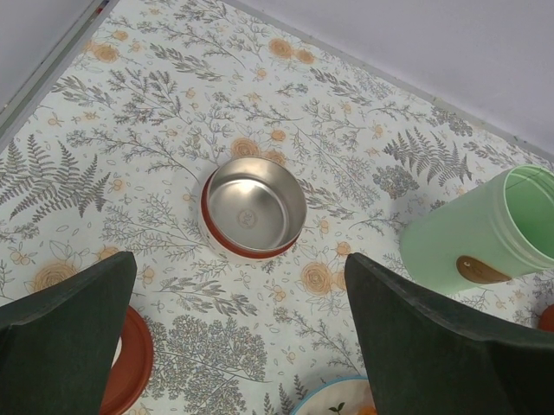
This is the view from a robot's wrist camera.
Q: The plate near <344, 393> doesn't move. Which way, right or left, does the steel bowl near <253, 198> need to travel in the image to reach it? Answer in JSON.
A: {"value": "right"}
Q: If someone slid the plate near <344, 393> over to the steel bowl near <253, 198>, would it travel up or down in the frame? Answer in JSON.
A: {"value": "up"}
